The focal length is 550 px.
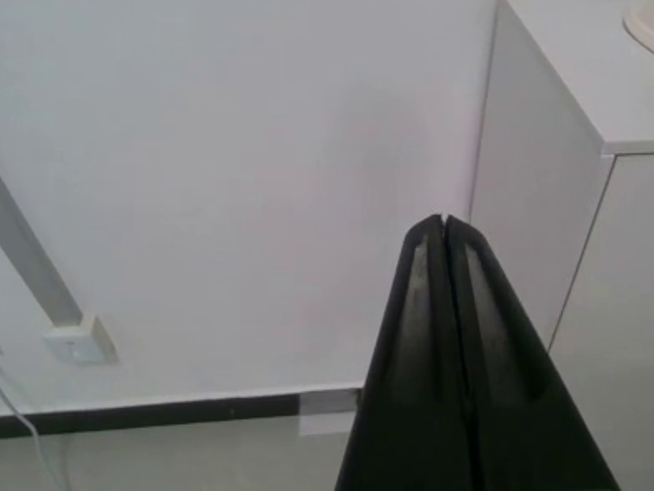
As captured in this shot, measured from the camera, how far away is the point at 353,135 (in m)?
0.517

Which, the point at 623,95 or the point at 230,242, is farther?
the point at 230,242

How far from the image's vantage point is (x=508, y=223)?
0.441m

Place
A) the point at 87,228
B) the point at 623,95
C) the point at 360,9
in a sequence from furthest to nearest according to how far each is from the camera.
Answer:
the point at 87,228 > the point at 360,9 > the point at 623,95

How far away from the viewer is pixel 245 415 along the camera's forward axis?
31.65 inches

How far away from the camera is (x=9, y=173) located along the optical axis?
0.540 metres

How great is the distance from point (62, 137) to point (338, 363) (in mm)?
428

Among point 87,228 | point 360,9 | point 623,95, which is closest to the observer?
point 623,95

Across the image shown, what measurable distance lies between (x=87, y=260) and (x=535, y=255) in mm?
463

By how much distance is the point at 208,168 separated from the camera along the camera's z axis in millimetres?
537

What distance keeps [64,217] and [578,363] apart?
496mm

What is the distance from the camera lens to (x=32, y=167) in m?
0.535

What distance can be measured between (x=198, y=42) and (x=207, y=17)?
0.022 m

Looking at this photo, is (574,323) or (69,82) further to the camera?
(69,82)

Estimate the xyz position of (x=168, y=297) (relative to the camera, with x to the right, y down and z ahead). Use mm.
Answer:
(-179, 60, 649)

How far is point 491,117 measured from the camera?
464 mm

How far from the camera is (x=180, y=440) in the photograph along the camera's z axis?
2.645ft

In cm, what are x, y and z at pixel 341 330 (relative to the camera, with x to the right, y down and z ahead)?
(2.0, 10.9, 69.9)

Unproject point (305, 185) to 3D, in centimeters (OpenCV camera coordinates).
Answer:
(-2.0, -6.0, 55.3)

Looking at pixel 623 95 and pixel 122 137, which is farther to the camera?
pixel 122 137

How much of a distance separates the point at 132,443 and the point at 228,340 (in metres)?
0.247

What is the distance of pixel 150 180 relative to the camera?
21.44 inches

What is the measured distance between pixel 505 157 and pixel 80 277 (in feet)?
1.529
